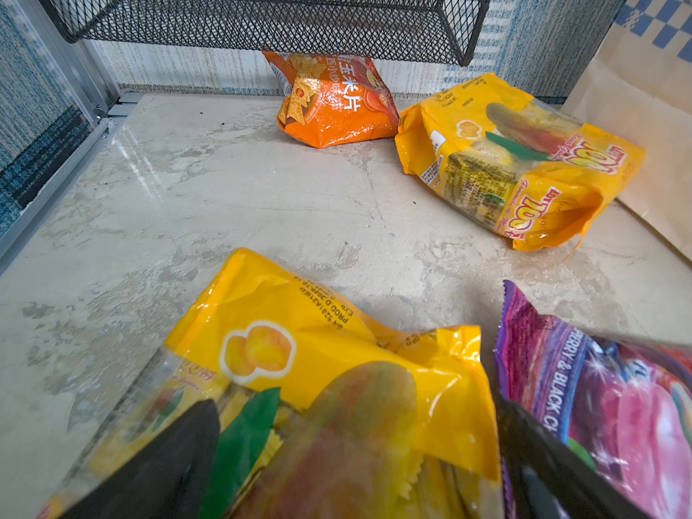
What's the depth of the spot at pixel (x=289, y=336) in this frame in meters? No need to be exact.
0.12
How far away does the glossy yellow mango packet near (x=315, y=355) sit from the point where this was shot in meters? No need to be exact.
0.11
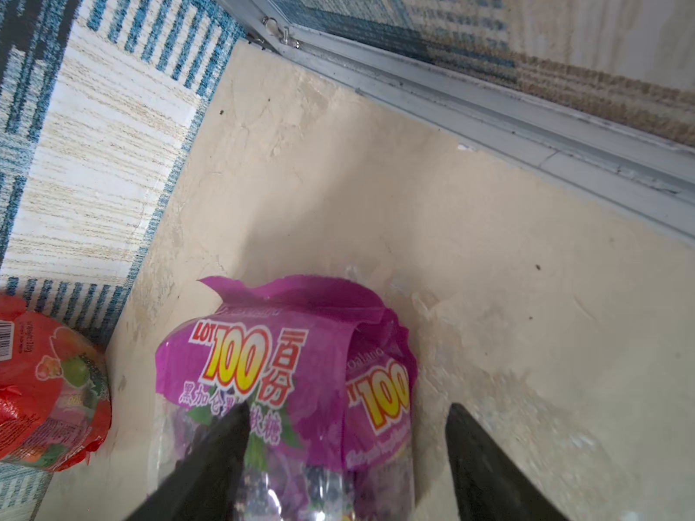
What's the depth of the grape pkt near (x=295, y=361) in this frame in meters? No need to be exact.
0.11
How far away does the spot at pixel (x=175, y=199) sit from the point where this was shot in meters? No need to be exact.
0.32
